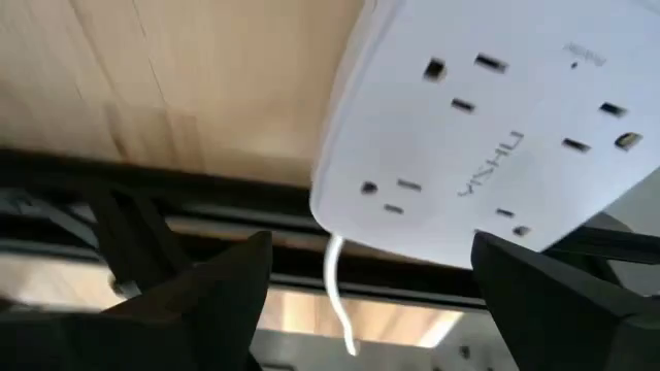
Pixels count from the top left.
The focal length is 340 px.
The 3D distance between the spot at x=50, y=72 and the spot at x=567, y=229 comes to 0.215 metres.
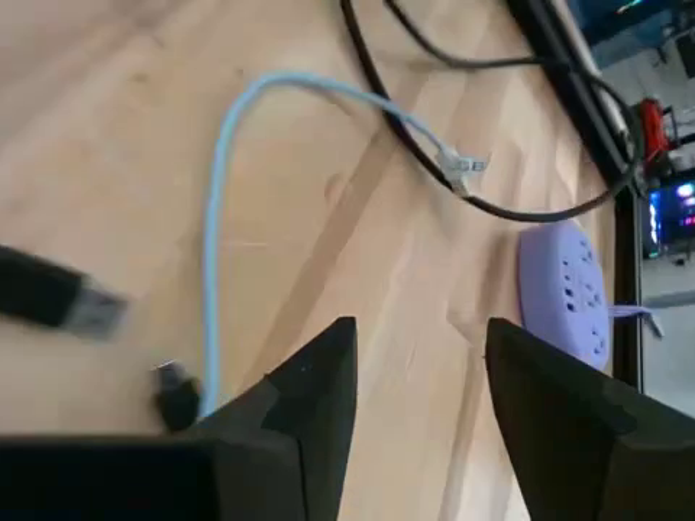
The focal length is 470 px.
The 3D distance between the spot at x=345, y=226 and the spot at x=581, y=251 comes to 0.202 metres.
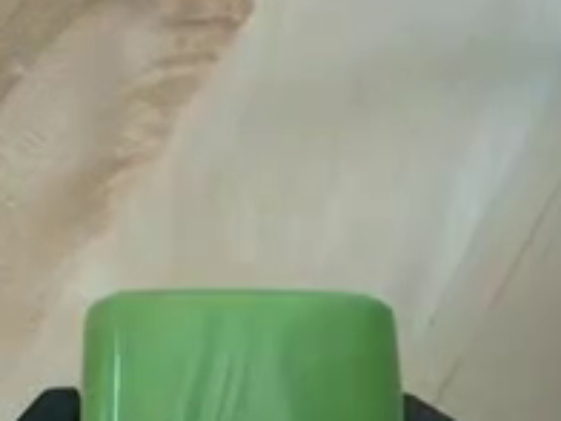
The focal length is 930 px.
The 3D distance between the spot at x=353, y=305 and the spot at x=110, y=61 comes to 0.057 metres.
